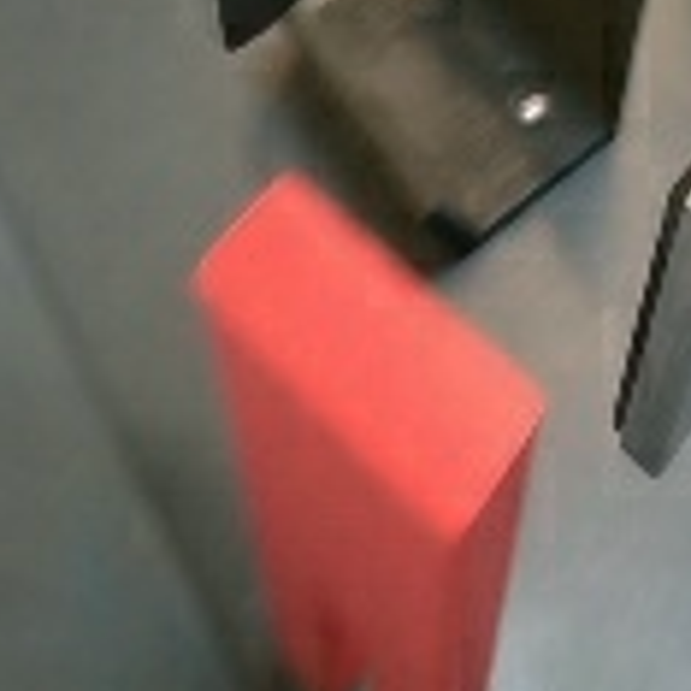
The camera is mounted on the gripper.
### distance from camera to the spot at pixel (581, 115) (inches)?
15.0 inches

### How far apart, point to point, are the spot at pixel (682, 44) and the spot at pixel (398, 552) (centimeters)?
30.6 centimeters

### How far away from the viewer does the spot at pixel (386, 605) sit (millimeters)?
188 millimeters

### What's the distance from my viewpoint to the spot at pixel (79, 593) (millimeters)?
267 millimeters

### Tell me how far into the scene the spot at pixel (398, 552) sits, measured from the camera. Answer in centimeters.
16.8 centimeters

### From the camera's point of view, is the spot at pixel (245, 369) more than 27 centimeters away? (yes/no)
No

